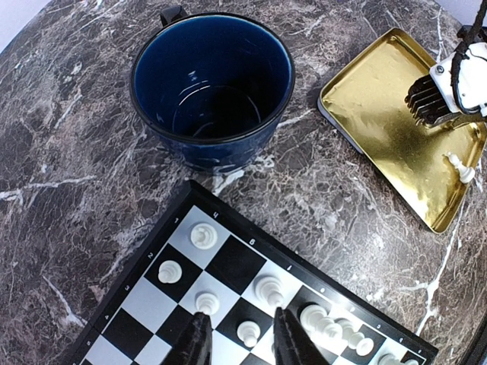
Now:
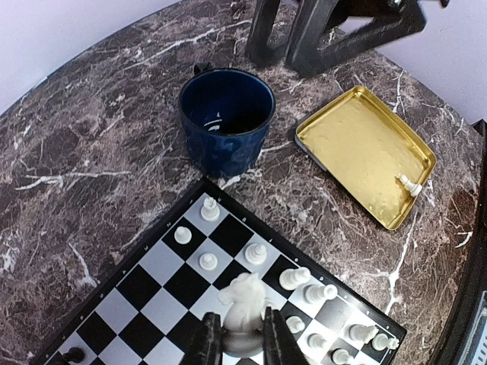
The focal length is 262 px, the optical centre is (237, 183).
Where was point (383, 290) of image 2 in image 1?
[420, 305]
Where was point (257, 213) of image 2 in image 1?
[270, 222]
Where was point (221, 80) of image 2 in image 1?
[202, 33]
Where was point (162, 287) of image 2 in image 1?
[154, 334]
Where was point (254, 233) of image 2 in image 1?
[267, 260]
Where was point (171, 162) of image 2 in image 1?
[146, 156]
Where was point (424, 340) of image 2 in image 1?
[452, 351]
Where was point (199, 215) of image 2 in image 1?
[189, 241]
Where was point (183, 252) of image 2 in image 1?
[174, 292]
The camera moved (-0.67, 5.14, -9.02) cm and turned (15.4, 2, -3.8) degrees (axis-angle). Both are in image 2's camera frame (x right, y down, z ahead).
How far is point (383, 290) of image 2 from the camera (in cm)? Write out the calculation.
Same point in image 1: (420, 305)
Lens distortion: too large to triangulate
Depth by eye: about 24.2 cm
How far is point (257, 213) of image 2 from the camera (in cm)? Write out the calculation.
Same point in image 1: (270, 222)
Lens distortion: small
With the camera's turn undone = (270, 222) rotated by (-15.4, -2, 3.8) degrees = (258, 301)
Parallax in y = 301 - 213 = 88 px
Pixels from centre = 301 - 183 = 118 px
Depth = (focal length * move down - pixels from centre * move ahead) / parallax = (262 * 5.14 - 118 * (-9.02)) / 88 = (1346.68 - (-1064.36)) / 88 = 2411.04 / 88 = 27.4 cm
